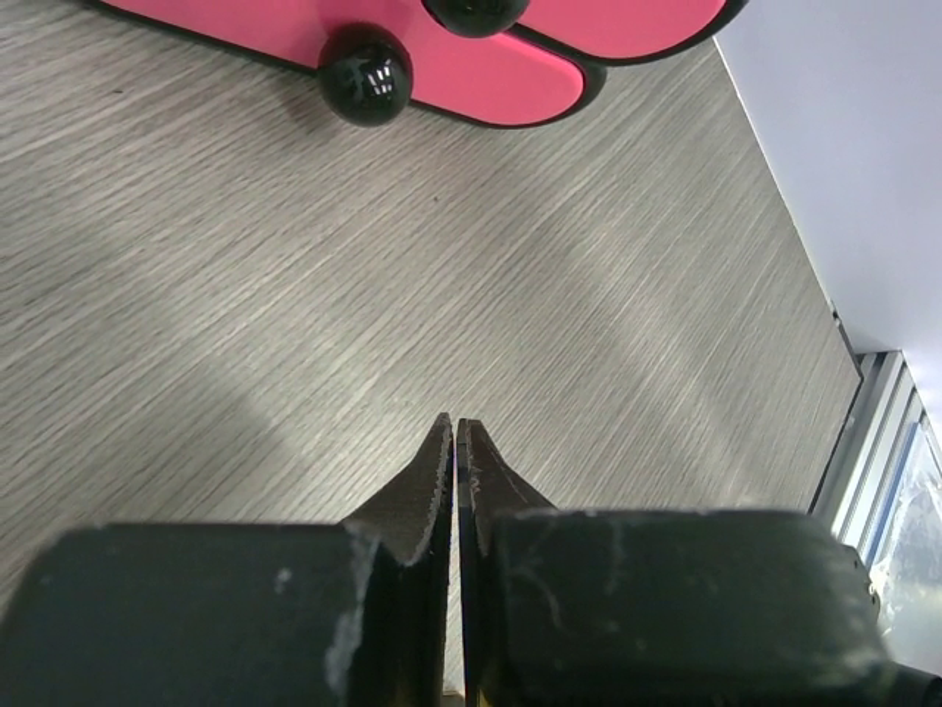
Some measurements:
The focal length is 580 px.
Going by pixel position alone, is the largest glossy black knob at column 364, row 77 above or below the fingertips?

above

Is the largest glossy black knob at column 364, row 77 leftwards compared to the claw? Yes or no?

yes

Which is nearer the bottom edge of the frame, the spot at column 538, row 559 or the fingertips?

the spot at column 538, row 559

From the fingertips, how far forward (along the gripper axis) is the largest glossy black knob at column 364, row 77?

97 mm

